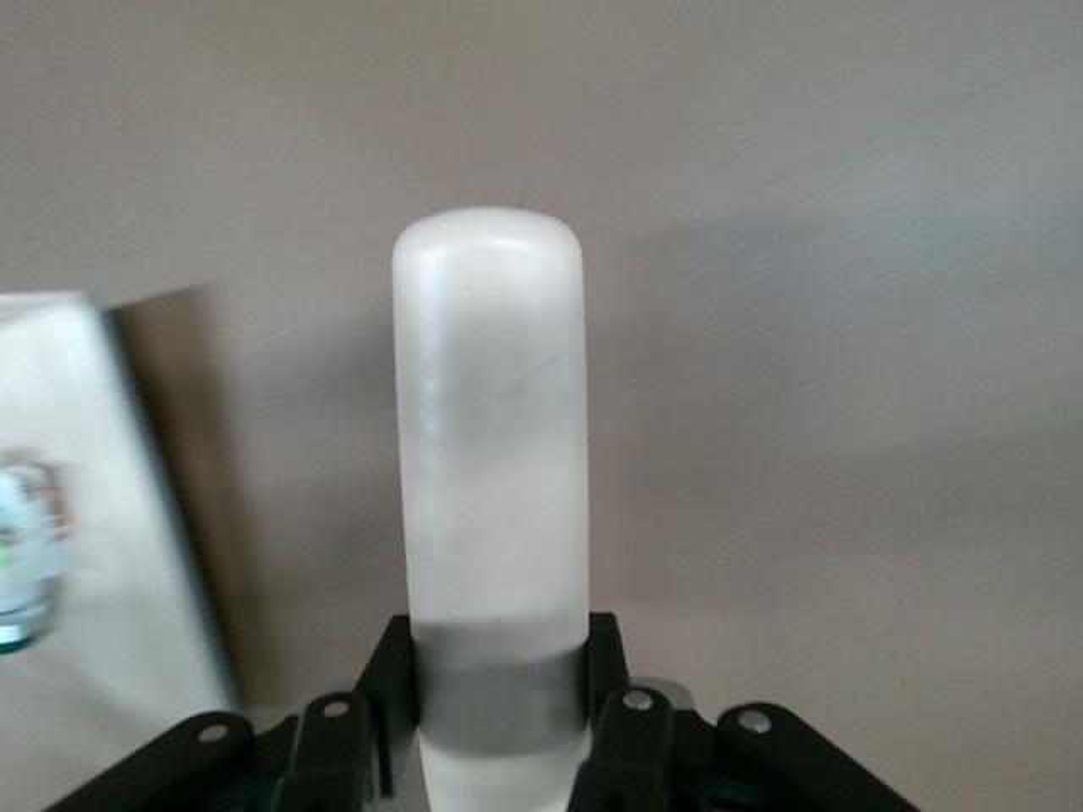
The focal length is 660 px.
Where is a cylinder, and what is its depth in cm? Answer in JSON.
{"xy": [491, 347], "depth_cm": 12.1}
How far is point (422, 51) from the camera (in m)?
0.23
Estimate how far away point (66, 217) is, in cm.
26.3
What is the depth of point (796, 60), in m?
0.22
